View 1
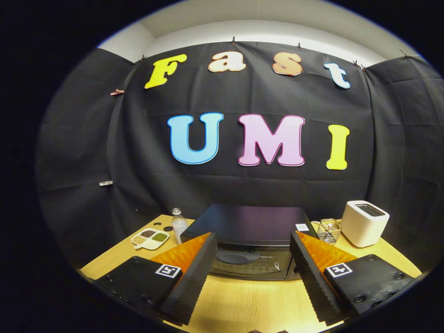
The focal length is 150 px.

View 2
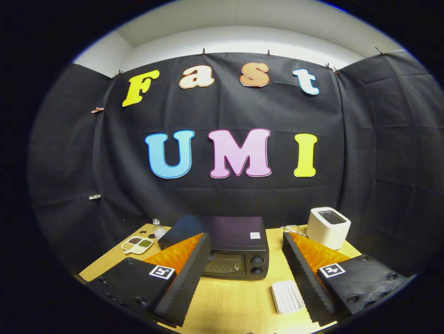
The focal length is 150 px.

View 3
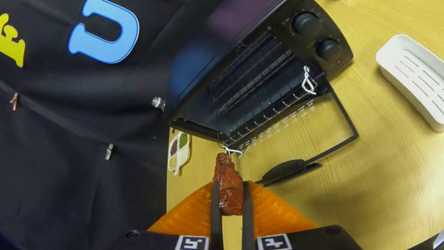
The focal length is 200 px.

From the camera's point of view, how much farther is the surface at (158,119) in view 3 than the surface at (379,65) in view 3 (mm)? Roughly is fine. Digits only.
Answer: 785
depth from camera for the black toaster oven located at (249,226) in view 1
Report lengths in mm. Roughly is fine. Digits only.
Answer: 353
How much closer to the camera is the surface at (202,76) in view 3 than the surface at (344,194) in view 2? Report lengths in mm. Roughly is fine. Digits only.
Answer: 546
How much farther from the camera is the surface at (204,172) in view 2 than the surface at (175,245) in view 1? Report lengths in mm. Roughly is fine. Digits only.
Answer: 393
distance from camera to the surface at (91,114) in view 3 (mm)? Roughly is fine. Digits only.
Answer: 897
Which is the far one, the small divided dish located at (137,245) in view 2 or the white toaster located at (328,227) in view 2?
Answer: small divided dish
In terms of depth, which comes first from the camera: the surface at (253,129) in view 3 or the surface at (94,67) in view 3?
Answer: surface at (253,129) in view 3
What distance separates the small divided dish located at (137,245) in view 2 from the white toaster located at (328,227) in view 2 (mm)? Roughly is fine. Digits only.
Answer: 862
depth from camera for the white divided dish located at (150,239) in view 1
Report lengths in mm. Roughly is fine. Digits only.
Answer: 531
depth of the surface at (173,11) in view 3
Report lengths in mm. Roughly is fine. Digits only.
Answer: 626
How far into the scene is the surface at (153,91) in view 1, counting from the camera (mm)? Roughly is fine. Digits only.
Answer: 849
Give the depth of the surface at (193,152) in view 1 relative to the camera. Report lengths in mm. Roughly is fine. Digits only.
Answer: 845
